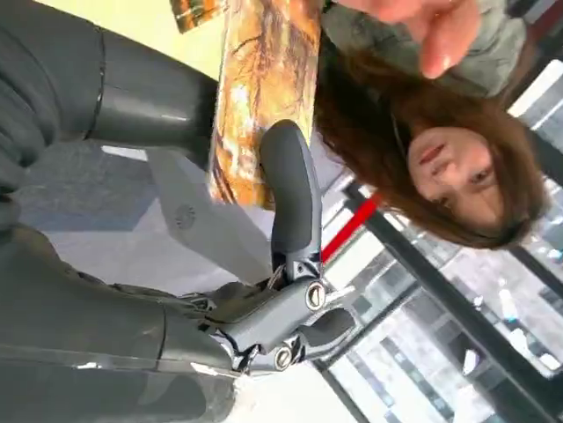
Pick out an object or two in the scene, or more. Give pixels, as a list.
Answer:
- card (262, 98)

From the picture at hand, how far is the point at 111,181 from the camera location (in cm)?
185.3

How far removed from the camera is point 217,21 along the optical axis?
58.6cm

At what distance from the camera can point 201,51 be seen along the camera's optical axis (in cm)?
60.9

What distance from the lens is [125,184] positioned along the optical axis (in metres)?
1.924

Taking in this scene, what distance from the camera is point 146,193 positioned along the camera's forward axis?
2.082m

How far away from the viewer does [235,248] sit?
1.349 metres

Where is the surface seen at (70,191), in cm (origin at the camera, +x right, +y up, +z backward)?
(-95.8, 9.0, -173.8)

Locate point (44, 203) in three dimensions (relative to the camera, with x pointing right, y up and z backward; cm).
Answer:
(-105.2, 3.7, -169.4)

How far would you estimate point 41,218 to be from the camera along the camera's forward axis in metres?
1.753

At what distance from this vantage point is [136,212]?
215.5 centimetres
